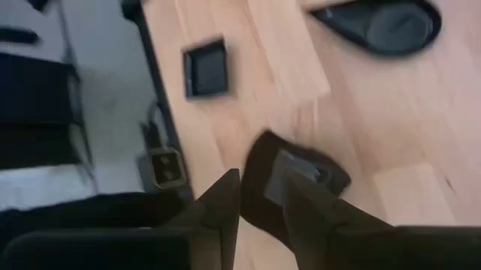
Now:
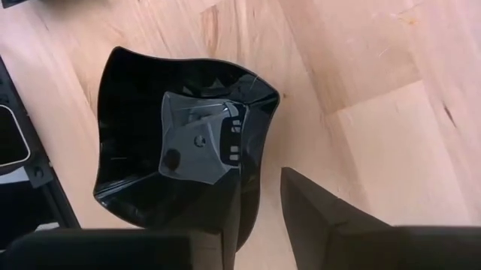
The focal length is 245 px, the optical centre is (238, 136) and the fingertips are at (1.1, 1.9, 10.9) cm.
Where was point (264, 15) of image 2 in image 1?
[328, 115]
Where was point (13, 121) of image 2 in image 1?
[178, 160]
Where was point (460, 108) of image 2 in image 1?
[456, 180]
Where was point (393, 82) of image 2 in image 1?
[409, 160]
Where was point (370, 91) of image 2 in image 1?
[394, 164]
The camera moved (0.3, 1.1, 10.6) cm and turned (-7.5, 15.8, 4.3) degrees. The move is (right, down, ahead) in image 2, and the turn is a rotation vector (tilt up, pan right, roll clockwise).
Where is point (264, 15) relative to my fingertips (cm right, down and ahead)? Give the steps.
Match in image 1: (328, 115)
Lens distortion: small
Corrected for the turn = (328, 115) rotated by (7.5, -15.8, -4.3) degrees = (255, 80)
Shift in y = 80 - 15 = 65 px
Pixels from centre = 80 - 136 = -56 px
Depth = (focal length * move down - pixels from centre * move ahead) / shift = (245 * 1.1 - (-56) * 10.6) / 65 = (269.5 - (-593.6)) / 65 = 863.1 / 65 = 13.3 cm
Right of the camera = (x - centre x) * depth / focal length = (264 - 238) * 13.3 / 245 = 1.4 cm
Down from the camera = (y - centre y) * depth / focal length = (15 - 136) * 13.3 / 245 = -6.6 cm
From the fingertips = (right, down, depth) - fingertips = (1.4, -6.6, 13.3) - (1.1, 1.9, 10.9) = (0.3, -8.5, 2.4) cm
Would the fingertips close on that exact spot? no
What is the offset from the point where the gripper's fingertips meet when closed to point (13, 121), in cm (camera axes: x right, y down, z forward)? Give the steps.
Match in image 1: (178, 160)
Lens distortion: small
Corrected for the turn = (178, 160) rotated by (7.5, -15.8, -4.3) degrees = (101, 136)
Shift in x = 101 - 13 = 88 px
Pixels from centre = 101 - 238 = -137 px
Depth = (focal length * move right - pixels from centre * move ahead) / shift = (245 * 0.3 - (-137) * 10.6) / 88 = (73.5 - (-1452.2)) / 88 = 1525.7 / 88 = 17.3 cm
Right of the camera ≈ -16.1 cm
Down from the camera ≈ -1.0 cm
From the fingertips = (right, down, depth) - fingertips = (-16.1, -1.0, 17.3) - (1.1, 1.9, 10.9) = (-17.2, -2.9, 6.4) cm
Would the fingertips close on that exact spot? no
